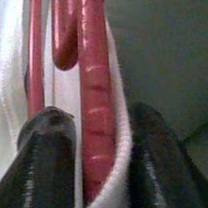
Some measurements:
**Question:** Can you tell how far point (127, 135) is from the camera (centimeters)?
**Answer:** about 6.9 cm

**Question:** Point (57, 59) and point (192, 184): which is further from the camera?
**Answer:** point (57, 59)

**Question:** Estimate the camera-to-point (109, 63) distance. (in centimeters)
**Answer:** about 7.8 cm

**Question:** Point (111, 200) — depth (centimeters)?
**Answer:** about 6.3 cm

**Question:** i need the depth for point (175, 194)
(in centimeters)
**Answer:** about 6.1 cm

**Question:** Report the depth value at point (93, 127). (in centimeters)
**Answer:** about 7.1 cm

